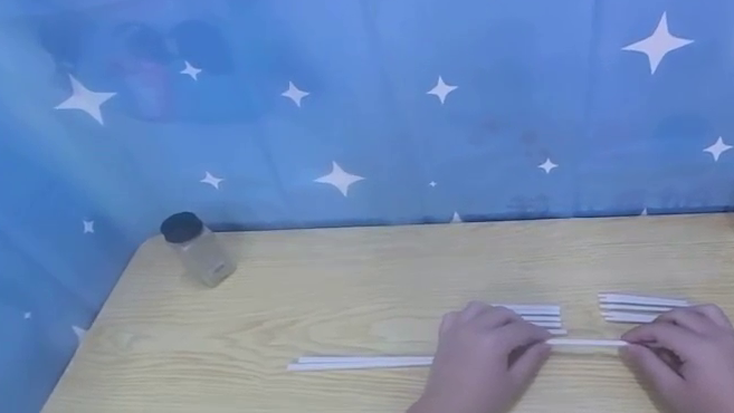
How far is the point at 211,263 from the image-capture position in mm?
670

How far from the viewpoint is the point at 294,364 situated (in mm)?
573

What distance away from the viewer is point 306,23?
0.521 m

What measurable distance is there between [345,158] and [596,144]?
0.290 meters

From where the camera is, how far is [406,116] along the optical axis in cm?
57.7

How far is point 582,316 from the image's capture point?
1.772ft

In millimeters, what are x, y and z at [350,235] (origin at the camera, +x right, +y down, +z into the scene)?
(-20, 43, 706)

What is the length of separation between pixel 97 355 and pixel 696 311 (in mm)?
643

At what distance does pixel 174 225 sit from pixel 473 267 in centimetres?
35.0

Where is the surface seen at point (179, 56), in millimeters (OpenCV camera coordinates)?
(-191, -171, 584)

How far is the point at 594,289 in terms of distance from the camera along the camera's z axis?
0.559 metres

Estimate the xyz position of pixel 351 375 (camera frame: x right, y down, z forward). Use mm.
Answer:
(-15, 197, 551)

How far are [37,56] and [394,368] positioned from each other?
503 mm

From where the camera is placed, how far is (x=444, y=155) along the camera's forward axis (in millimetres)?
608

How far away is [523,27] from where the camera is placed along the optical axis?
0.490 m

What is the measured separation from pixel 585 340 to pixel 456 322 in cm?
13.9

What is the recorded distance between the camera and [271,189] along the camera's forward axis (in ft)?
2.269
